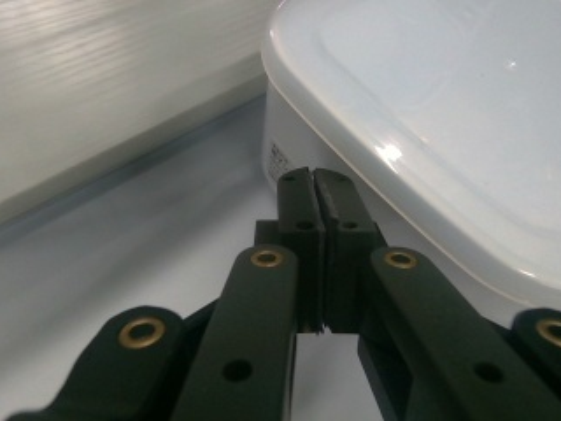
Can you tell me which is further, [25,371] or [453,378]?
[25,371]

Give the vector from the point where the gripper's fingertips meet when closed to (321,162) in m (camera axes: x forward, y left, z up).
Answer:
(0.009, -0.002, 0.017)

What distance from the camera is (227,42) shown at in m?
0.170

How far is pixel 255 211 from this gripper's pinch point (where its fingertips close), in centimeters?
4.1

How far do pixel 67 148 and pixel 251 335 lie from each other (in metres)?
0.109

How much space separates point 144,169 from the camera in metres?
0.149

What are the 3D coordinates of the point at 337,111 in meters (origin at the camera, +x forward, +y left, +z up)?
(0.101, -0.015, 0.026)

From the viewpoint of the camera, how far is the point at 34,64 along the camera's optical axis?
15.0cm

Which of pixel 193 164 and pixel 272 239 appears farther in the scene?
pixel 193 164

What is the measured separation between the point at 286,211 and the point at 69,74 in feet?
0.377

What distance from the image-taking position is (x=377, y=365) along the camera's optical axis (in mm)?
75

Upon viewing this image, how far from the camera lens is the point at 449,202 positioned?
9.0 centimetres

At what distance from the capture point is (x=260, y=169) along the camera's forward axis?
0.514ft

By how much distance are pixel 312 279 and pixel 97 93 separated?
115 mm

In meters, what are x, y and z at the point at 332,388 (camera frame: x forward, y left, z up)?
(0.118, -0.016, -0.056)

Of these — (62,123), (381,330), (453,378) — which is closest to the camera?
(453,378)

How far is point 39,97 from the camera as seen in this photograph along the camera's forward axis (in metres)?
0.141

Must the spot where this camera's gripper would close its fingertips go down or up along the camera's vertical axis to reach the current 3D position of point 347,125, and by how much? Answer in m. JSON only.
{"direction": "up", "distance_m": 0.024}

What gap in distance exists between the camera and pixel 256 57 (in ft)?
0.550

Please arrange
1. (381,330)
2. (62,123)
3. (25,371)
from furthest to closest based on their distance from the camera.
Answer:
1. (62,123)
2. (25,371)
3. (381,330)

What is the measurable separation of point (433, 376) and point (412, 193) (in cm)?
4.9

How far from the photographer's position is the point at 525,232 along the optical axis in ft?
0.291

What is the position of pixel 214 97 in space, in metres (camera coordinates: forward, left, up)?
(0.153, 0.026, 0.045)

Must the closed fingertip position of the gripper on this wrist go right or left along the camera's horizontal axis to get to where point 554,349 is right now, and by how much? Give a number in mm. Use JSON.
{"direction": "right", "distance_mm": 30}

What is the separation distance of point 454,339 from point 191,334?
4.2cm

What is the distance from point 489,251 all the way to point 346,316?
36 millimetres

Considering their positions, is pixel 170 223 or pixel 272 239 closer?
pixel 272 239
